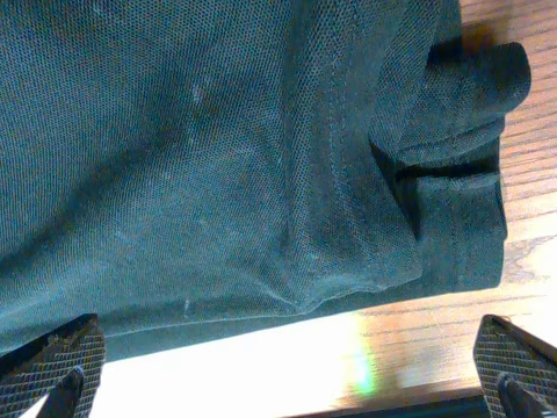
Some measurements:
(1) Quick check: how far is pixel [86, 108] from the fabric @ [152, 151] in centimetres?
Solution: 2.5
